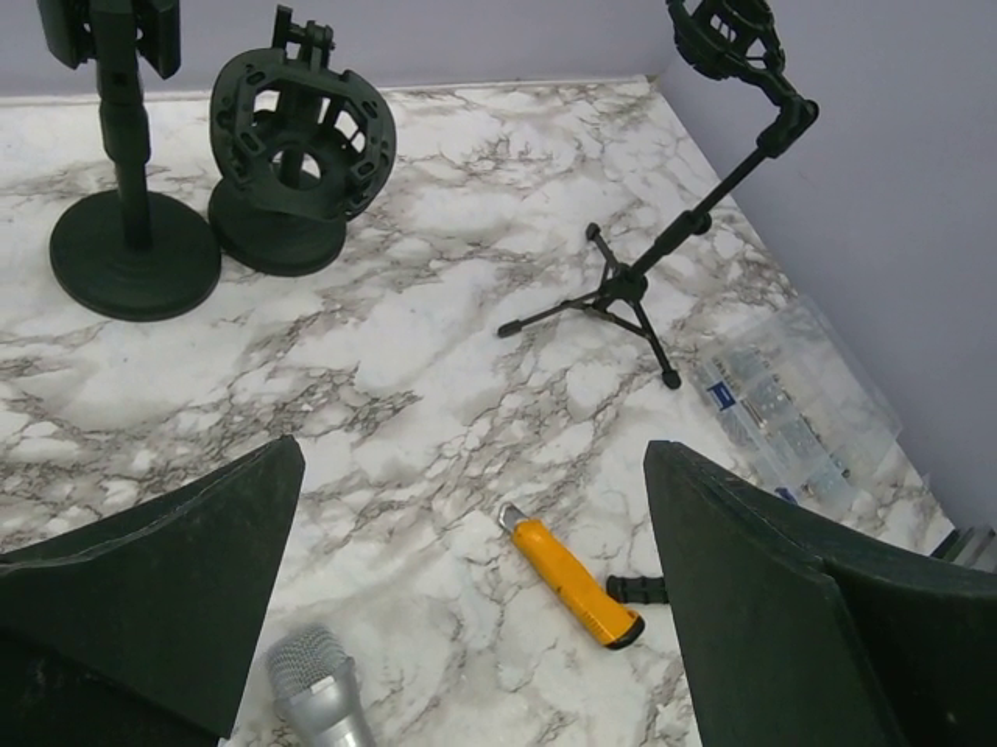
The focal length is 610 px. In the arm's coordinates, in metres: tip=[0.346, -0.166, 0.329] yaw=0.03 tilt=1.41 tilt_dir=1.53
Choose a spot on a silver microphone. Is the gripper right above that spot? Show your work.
Silver microphone: at (313, 677)
Spot straight below the gripper: (301, 628)
Offset right in the picture ~ 0.006 m
Offset up in the picture ~ -0.031 m
Picture right, in the arm's axes = (cos(yaw), sin(yaw)) = (cos(0.03), sin(0.03)) = (1.000, 0.030)
Picture up, in the arm's axes = (-sin(yaw), cos(yaw)) = (-0.030, 1.000)
Move = offset right * picture right + offset up * picture up = 0.006 * (1.000, 0.030) + (-0.031) * (-0.030, 1.000) = (0.007, -0.031) m
Goal = tip + move = (0.346, -0.166) + (0.007, -0.031) = (0.353, -0.197) m
Distance to move = sqrt(0.007**2 + (-0.031)**2) = 0.032 m
Lined up (within 0.02 m)? 0.032 >= 0.02, so no
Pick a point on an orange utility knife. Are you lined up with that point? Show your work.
Orange utility knife: at (617, 626)
Spot straight below the gripper: (301, 628)
Offset right in the picture ~ 0.228 m
Offset up in the picture ~ 0.012 m
Picture right, in the arm's axes = (cos(yaw), sin(yaw)) = (cos(0.03), sin(0.03)) = (1.000, 0.030)
Picture up, in the arm's axes = (-sin(yaw), cos(yaw)) = (-0.030, 1.000)
Move = offset right * picture right + offset up * picture up = 0.228 * (1.000, 0.030) + 0.012 * (-0.030, 1.000) = (0.228, 0.019) m
Goal = tip + move = (0.346, -0.166) + (0.228, 0.019) = (0.574, -0.147) m
Distance to move = sqrt(0.228**2 + 0.019**2) = 0.229 m
Lined up (within 0.02 m)? 0.229 >= 0.02, so no
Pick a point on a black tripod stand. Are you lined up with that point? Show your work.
Black tripod stand: at (718, 38)
Spot straight below the gripper: (301, 628)
Offset right in the picture ~ 0.172 m
Offset up in the picture ~ 0.334 m
Picture right, in the arm's axes = (cos(yaw), sin(yaw)) = (cos(0.03), sin(0.03)) = (1.000, 0.030)
Picture up, in the arm's axes = (-sin(yaw), cos(yaw)) = (-0.030, 1.000)
Move = offset right * picture right + offset up * picture up = 0.172 * (1.000, 0.030) + 0.334 * (-0.030, 1.000) = (0.162, 0.339) m
Goal = tip + move = (0.346, -0.166) + (0.162, 0.339) = (0.508, 0.173) m
Distance to move = sqrt(0.162**2 + 0.339**2) = 0.376 m
Lined up (within 0.02 m)? 0.376 >= 0.02, so no
